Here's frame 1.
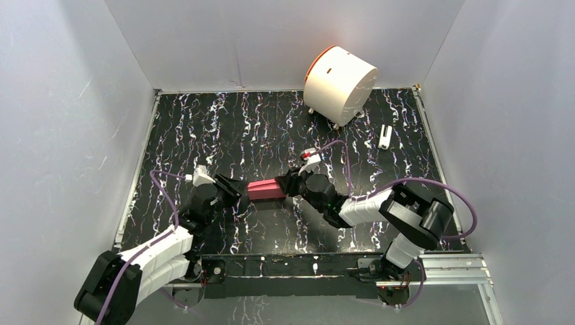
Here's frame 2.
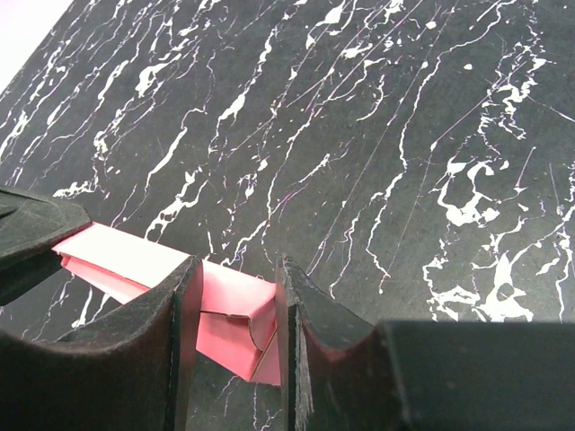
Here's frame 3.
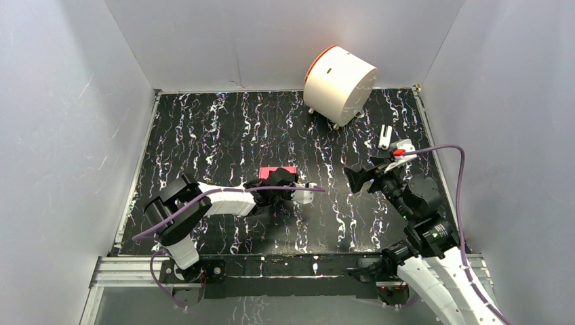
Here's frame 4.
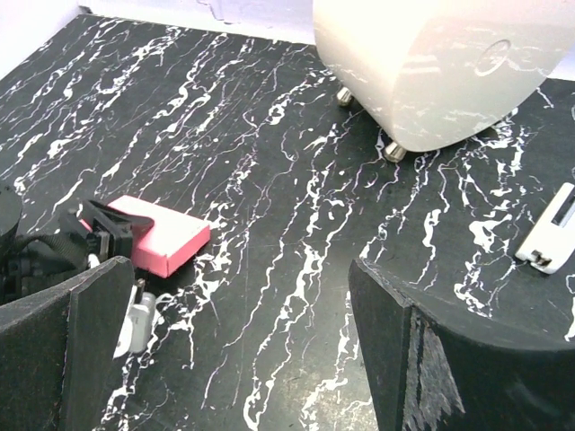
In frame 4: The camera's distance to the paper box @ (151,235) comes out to 42.0 cm.
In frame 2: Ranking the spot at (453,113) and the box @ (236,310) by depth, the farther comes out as the spot at (453,113).
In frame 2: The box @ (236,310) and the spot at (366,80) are 20.3 cm apart.
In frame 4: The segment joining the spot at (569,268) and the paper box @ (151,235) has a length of 43.1 cm.
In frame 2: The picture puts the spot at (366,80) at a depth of 28.0 cm.
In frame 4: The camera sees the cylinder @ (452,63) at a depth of 37.4 cm.
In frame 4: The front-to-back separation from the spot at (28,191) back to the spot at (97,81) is 13.7 cm.
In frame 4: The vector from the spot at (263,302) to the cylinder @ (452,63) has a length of 29.7 cm.
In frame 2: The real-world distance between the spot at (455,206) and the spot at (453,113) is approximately 6.3 cm.
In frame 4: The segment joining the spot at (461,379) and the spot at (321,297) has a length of 34.3 cm.
